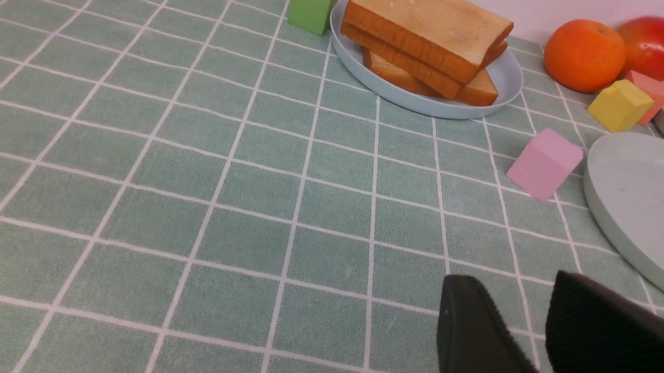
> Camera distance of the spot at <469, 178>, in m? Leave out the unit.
0.34
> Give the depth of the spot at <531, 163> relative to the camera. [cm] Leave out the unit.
33
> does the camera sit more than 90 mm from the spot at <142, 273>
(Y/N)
Y
